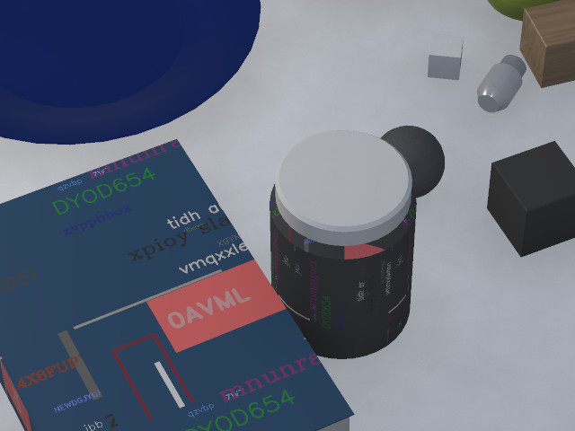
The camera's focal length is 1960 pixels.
The z-distance from the camera to the plug seen at [501, 83] is 118.3 cm.
Between the jar seen at [343, 241] and the cube seen at [445, 57], the more distant from the lens is the cube.
The range from the camera to the spot at pixel [106, 0] is 125.9 cm.
